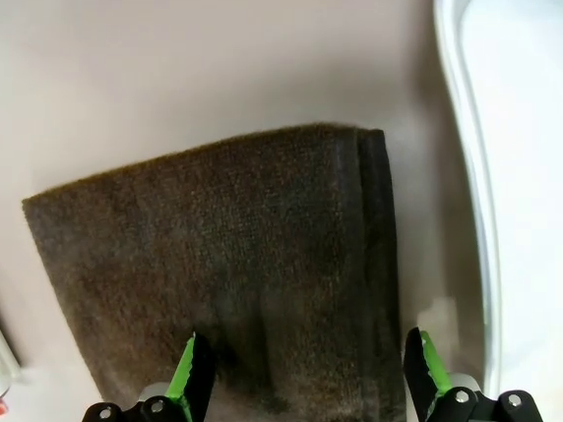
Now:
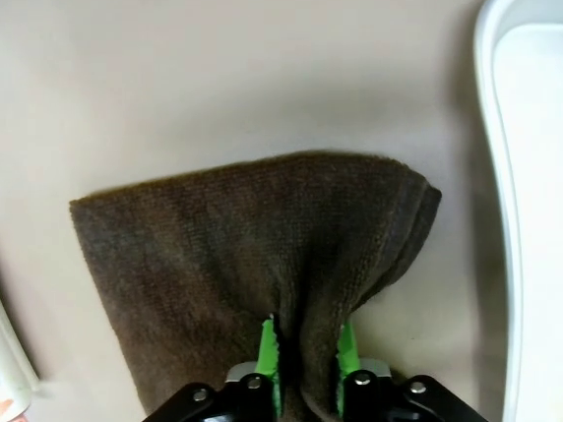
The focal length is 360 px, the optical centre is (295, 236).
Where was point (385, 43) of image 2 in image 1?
[348, 28]
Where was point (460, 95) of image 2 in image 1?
[430, 83]
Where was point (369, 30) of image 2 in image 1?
[332, 15]
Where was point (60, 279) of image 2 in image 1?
[34, 270]
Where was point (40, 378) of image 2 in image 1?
[21, 365]
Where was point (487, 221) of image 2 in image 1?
[459, 219]
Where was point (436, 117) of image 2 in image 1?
[403, 106]
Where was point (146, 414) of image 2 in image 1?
hidden
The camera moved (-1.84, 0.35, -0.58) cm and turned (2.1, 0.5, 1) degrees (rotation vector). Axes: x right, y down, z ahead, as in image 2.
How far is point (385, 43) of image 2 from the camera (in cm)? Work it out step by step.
In image 1: (348, 28)
Lens distortion: too large to triangulate
Depth ≈ 12.8 cm
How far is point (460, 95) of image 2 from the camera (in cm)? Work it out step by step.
In image 1: (430, 83)
Lens distortion: too large to triangulate
Depth ≈ 13.0 cm
